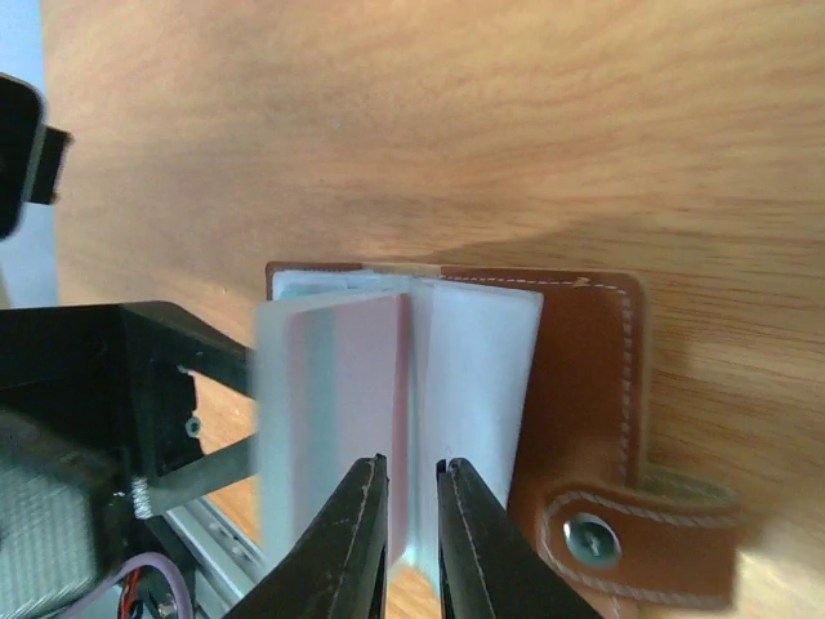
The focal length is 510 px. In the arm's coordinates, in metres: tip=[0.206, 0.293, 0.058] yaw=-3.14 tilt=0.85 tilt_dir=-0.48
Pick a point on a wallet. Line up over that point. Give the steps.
Wallet: at (637, 531)
Spot straight below the gripper: (512, 441)
Error right in the image ≈ 0.032 m
Error up in the image ≈ -0.007 m
Image right, in the arm's axes = (cos(yaw), sin(yaw)) = (cos(-3.14), sin(-3.14)) = (-1.000, -0.002)
Image up, in the arm's axes = (-sin(yaw), cos(yaw)) = (0.002, -1.000)
Move = error right × image right + error up × image up = 0.032 × (-1.000, -0.002) + (-0.007) × (0.002, -1.000) = (-0.032, 0.007) m
Target = tip + move = (0.206, 0.293) + (-0.032, 0.007) = (0.174, 0.300) m
Distance to move = √((-0.032)² + 0.007²) = 0.033 m
Lined up before moving (within 0.02 m)? 0.033 ≥ 0.02, so no
